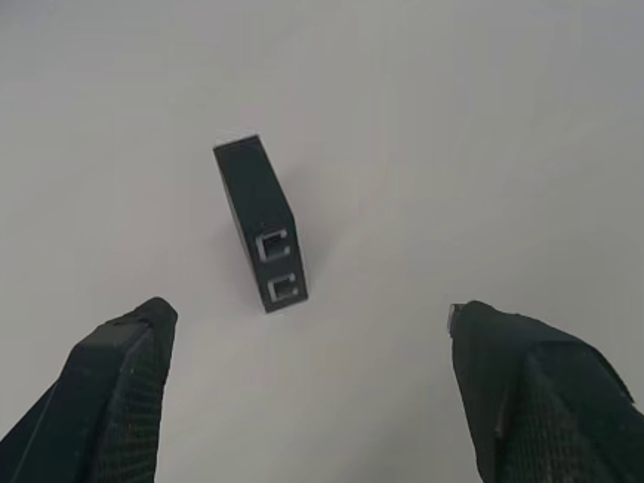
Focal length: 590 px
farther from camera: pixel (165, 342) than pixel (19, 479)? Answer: yep
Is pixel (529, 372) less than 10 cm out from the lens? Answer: yep
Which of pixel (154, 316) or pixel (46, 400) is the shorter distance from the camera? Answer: pixel (46, 400)
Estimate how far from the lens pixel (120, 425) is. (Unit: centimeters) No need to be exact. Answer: 7
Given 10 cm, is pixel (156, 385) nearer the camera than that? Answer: yep
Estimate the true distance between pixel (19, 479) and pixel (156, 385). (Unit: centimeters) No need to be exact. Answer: 3
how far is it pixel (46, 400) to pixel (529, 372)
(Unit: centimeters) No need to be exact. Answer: 6
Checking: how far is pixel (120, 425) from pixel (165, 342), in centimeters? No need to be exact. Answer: 3
